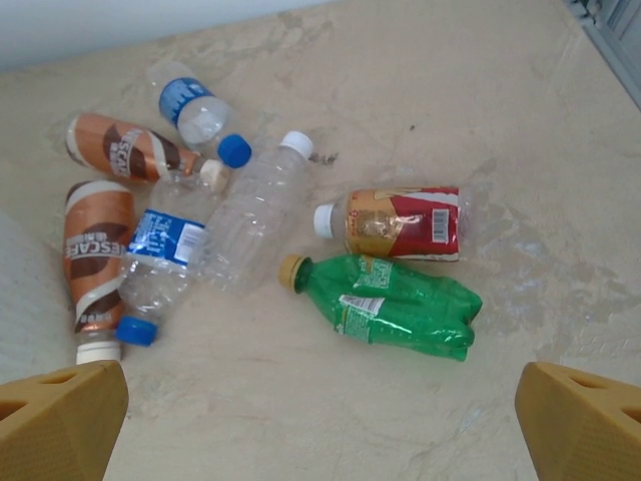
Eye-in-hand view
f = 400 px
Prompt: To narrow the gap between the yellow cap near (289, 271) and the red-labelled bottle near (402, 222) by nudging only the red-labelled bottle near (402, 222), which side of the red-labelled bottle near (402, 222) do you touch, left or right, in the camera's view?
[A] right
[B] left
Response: A

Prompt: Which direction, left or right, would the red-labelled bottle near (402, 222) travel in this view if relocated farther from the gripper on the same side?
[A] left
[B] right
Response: B

